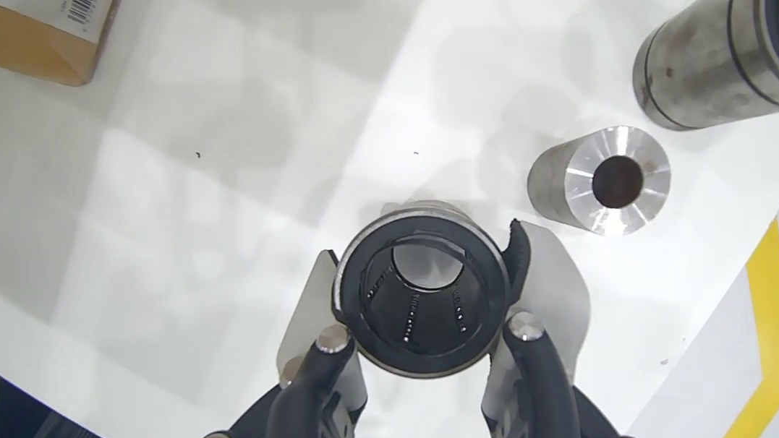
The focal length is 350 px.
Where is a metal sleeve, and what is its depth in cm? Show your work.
Pixel: (602, 180)
Edge pixels: (584, 136), (619, 236)
Apparent size = √((619 - 584)² + (236 - 136)²) = 106 px
Real size ≈ 3.6 cm
Depth = focal length · real size / apparent size = 350 · 3.6 / 106 = 11.9 cm
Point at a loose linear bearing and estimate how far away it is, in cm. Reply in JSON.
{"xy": [717, 64], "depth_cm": 10.6}
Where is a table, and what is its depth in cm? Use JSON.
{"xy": [275, 100], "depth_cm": 16.0}
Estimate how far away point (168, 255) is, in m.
0.17
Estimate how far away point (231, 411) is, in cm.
19.0
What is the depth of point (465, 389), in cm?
18.5
